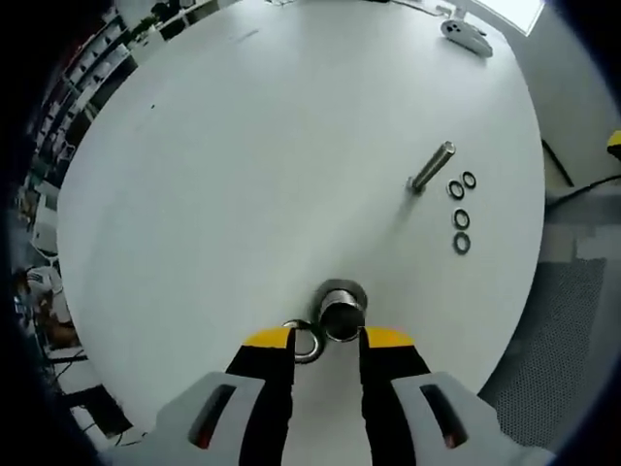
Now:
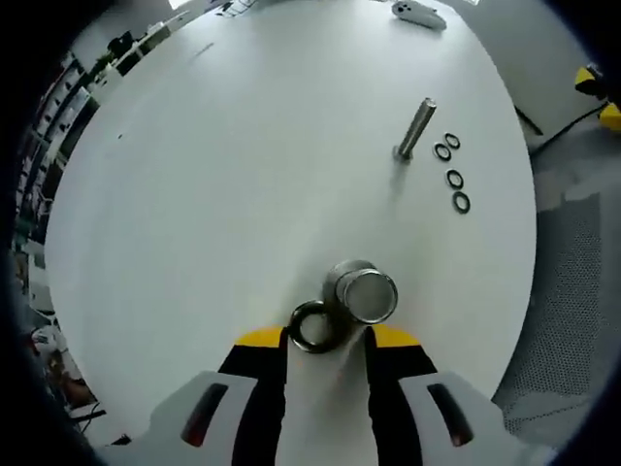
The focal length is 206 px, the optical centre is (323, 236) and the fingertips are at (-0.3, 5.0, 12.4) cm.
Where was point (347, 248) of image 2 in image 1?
[343, 267]
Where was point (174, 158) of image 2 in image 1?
[200, 143]
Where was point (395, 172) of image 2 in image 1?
[404, 202]
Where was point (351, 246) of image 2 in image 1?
[347, 266]
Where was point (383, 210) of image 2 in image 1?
[384, 237]
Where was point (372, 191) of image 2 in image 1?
[377, 218]
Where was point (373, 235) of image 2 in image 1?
[368, 259]
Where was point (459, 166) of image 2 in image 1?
[469, 207]
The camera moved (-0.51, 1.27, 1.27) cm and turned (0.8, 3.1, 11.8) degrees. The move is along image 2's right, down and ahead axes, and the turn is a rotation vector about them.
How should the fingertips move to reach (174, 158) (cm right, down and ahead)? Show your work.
Same point in image 1: (200, 143)
Lens distortion: too large to triangulate
Depth ≈ 15.9 cm
Right of the camera ≈ -15.3 cm
Down from the camera ≈ -8.0 cm
From the fingertips = (right, down, depth) − fingertips = (-15.3, -8.0, 15.9) − (-0.3, 5.0, 12.4) = (-15.0, -13.0, 3.5) cm
Between the fingers? no
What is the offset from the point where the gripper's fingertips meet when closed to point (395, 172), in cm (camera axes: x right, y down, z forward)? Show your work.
Same point in image 1: (404, 202)
Lens distortion: too large to triangulate
Depth ≈ 14.7 cm
Right of the camera ≈ 5.6 cm
Down from the camera ≈ -5.0 cm
From the fingertips = (right, down, depth) − fingertips = (5.6, -5.0, 14.7) − (-0.3, 5.0, 12.4) = (5.9, -10.0, 2.3) cm
Between the fingers? no
